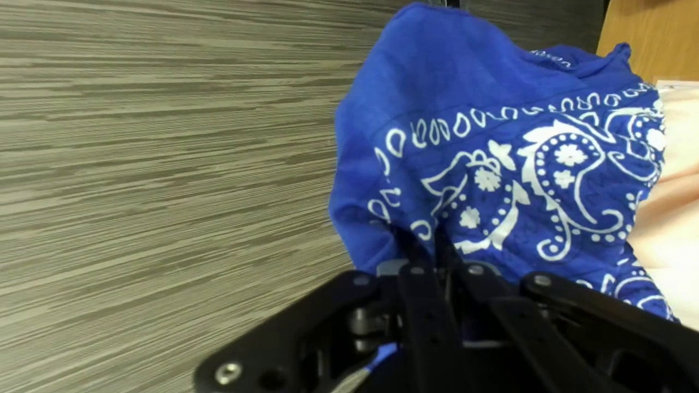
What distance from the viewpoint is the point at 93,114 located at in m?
0.34

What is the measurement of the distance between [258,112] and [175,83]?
8.8cm

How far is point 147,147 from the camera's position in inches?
14.67

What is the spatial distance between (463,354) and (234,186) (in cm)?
38.1

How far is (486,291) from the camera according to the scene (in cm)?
11.5

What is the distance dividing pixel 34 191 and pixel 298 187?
247 mm

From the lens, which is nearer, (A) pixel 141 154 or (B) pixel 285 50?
(A) pixel 141 154

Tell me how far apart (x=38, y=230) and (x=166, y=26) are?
0.682 feet

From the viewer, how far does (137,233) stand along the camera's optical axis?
380 mm

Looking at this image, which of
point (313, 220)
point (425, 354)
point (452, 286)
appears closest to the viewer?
point (425, 354)

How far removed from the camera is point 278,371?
0.284ft

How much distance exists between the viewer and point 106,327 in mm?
377

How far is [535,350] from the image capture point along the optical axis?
0.278ft

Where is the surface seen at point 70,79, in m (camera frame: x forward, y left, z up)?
(0.330, 0.231, 0.098)

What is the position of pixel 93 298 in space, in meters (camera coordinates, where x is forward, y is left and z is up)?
(0.366, 0.235, -0.092)

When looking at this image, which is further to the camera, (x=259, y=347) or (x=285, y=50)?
(x=285, y=50)

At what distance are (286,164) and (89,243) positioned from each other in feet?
0.68

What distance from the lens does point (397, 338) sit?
121 millimetres

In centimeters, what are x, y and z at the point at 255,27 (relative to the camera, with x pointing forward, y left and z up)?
(41.7, 10.0, 17.8)

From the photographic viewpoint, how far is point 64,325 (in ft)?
1.17

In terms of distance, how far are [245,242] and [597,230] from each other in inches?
14.36

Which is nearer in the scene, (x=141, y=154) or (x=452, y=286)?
(x=452, y=286)

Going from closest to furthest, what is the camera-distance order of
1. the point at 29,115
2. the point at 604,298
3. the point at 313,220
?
1. the point at 604,298
2. the point at 29,115
3. the point at 313,220
